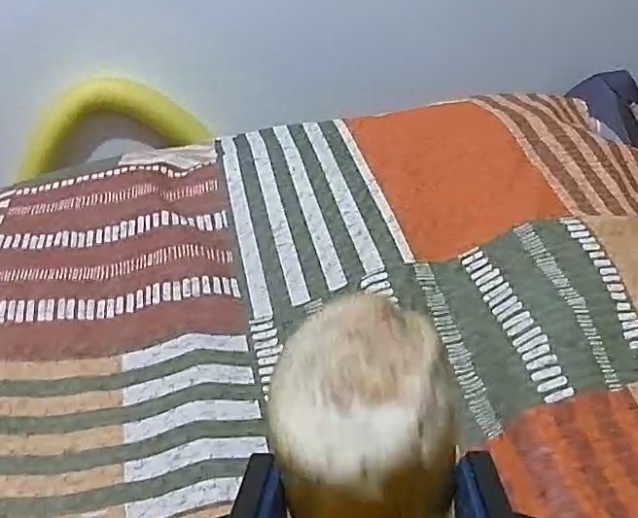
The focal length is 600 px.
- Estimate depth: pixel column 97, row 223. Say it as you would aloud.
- forty-two centimetres
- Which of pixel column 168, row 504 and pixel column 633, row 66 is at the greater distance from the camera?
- pixel column 633, row 66
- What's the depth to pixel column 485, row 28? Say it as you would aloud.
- one hundred twenty-two centimetres
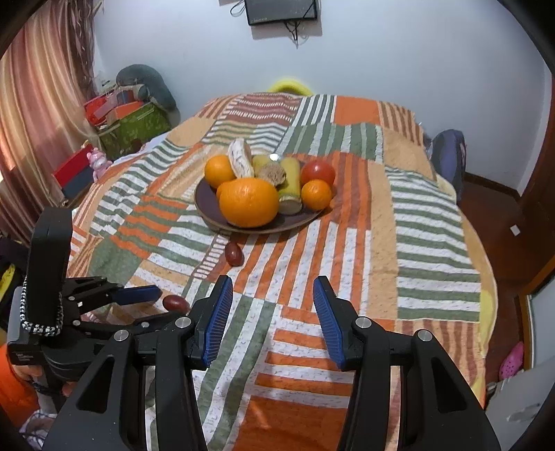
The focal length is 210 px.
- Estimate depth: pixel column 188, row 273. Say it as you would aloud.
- twenty-three centimetres
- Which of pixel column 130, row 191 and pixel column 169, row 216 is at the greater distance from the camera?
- pixel column 130, row 191
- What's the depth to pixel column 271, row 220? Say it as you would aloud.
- twenty-six centimetres
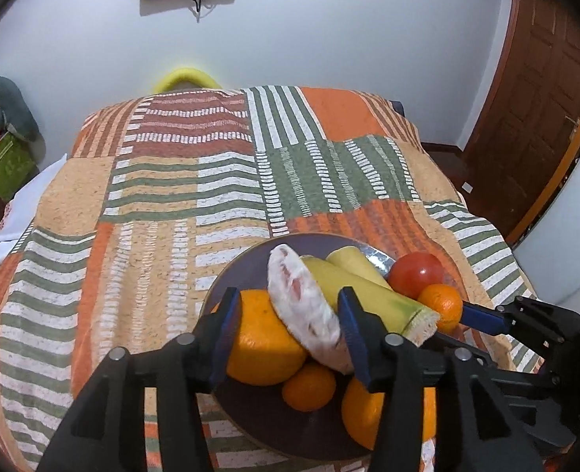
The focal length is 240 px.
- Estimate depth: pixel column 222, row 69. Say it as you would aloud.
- eighty-eight centimetres
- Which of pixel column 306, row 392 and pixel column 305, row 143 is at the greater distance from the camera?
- pixel column 305, row 143
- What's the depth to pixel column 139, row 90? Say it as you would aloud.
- eighty-one centimetres
